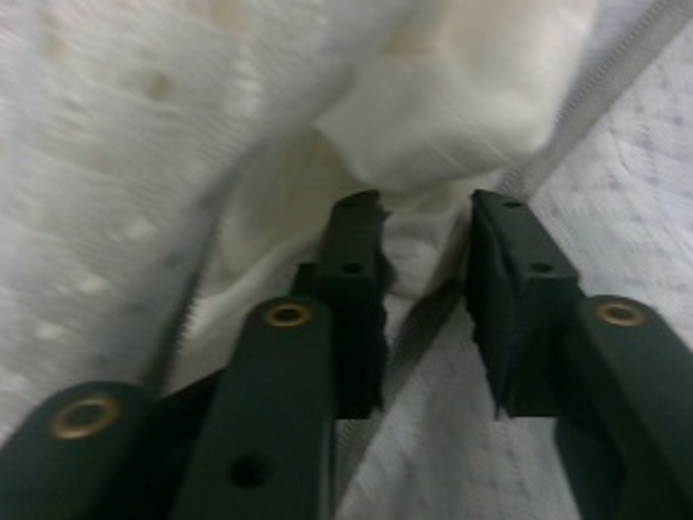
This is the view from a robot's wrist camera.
Let me know the depth of the spot at pixel (384, 463). Measure in centimetres. Answer: About 10.8 cm.
Let me know the depth of the zipper strip located at (605, 89). Measure in centimetres. Answer: About 11.0 cm.
Let me know the depth of the spot at pixel (389, 130). Measure in centimetres. Answer: About 10.0 cm.
Let me know the depth of the spot at pixel (677, 156). Measure in centimetres. Answer: About 11.1 cm.
Let me know the depth of the spot at pixel (420, 49). Measure in centimetres. Answer: About 9.7 cm.
Let me know the depth of the spot at pixel (480, 224). Measure in centimetres. Answer: About 9.1 cm.
Estimate how far from the lens the spot at pixel (598, 233) is. Measure in centimetres. Answer: About 10.6 cm.
For this image, determine the depth of the spot at pixel (499, 312). Measure in centimetres. Answer: About 7.7 cm.
